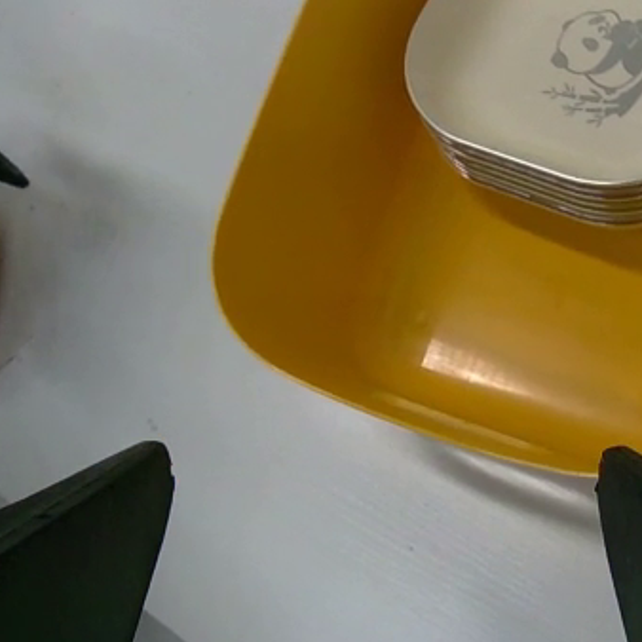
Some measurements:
The side-to-side move that centers the gripper on the plastic bin at 354,278 is two centimetres left.
The remaining forward travel before the fingers are even with the plastic bin at 354,278 is nineteen centimetres.
